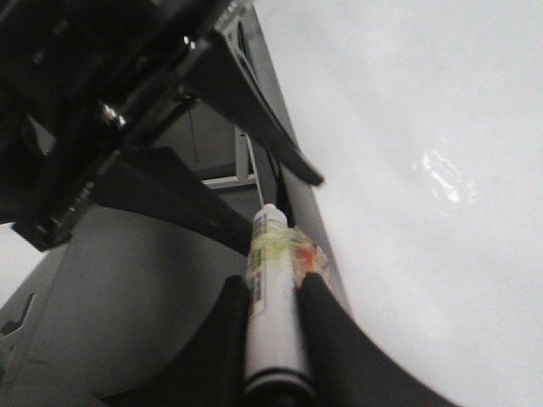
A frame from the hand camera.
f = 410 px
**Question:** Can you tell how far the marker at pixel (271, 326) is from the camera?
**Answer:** 8.8 cm.

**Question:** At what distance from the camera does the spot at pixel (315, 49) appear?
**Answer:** 36.4 cm.

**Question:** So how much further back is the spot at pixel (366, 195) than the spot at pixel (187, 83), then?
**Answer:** 11.8 cm.

